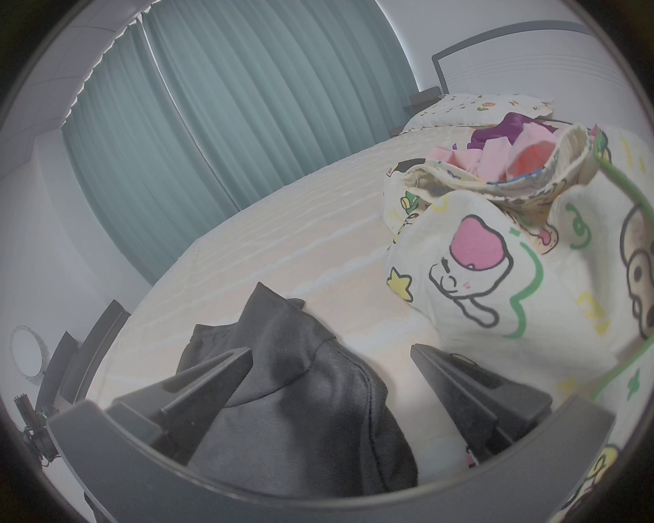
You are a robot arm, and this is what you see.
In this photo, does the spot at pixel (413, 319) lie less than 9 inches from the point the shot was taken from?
yes

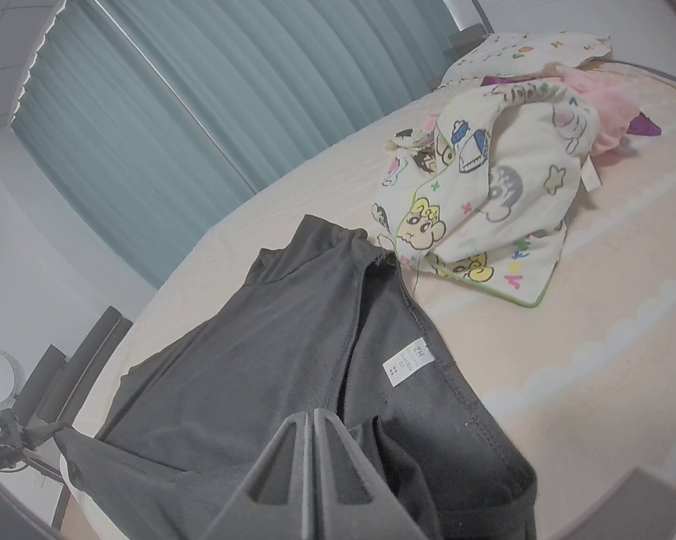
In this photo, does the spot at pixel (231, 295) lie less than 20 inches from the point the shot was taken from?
yes

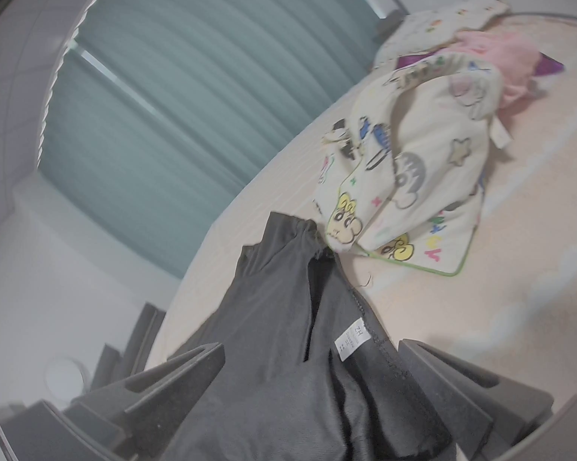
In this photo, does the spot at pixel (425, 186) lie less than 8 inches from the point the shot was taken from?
yes

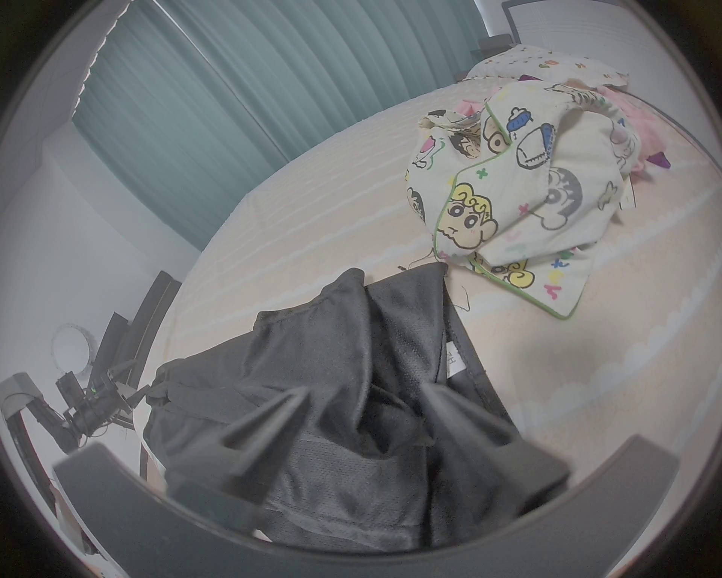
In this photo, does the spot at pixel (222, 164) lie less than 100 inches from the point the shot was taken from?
yes

